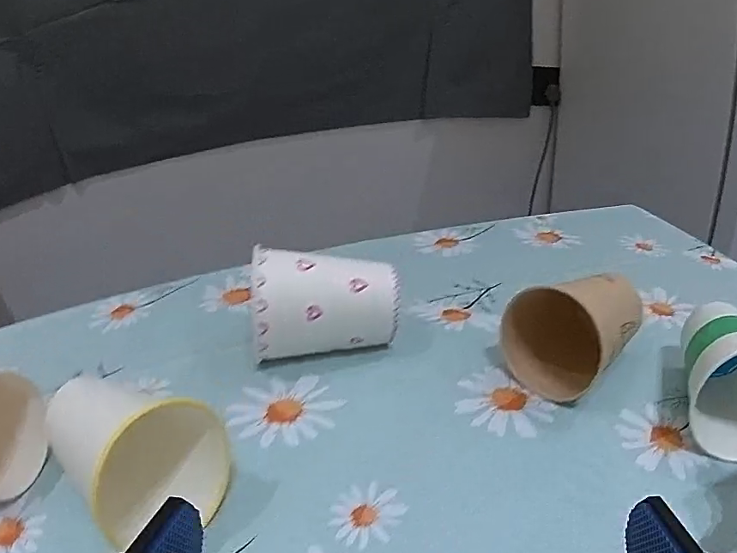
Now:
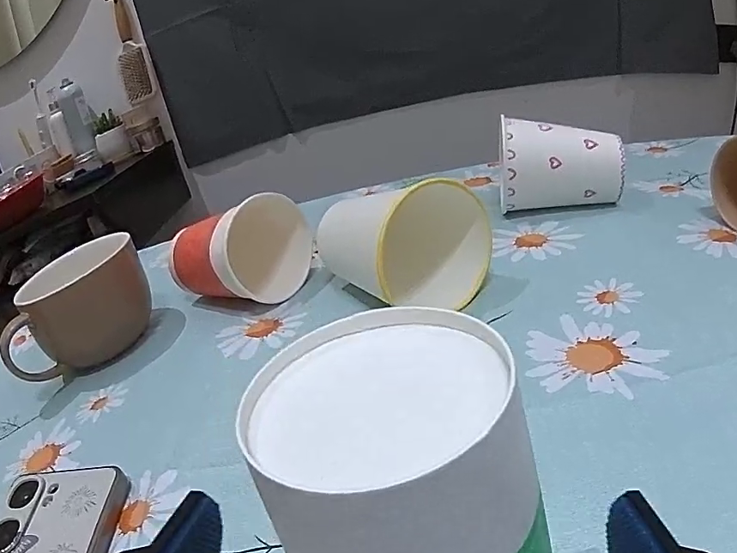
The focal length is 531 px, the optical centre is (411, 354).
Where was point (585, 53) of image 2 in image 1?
[386, 98]
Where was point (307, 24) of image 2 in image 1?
[93, 62]
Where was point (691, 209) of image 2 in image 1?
[476, 350]
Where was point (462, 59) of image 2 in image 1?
[252, 104]
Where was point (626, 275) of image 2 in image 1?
[390, 474]
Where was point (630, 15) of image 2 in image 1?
[440, 57]
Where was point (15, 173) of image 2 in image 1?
out of view
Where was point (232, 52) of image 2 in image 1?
[14, 92]
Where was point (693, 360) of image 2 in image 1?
out of view
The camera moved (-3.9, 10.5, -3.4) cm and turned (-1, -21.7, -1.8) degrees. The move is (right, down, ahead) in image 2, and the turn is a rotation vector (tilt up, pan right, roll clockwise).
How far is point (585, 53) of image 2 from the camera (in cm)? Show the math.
In image 1: (386, 98)
Lens distortion: too large to triangulate
Estimated depth ≈ 89.4 cm
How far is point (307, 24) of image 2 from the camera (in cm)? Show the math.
In image 1: (93, 62)
Lens distortion: too large to triangulate
Estimated depth ≈ 85.1 cm
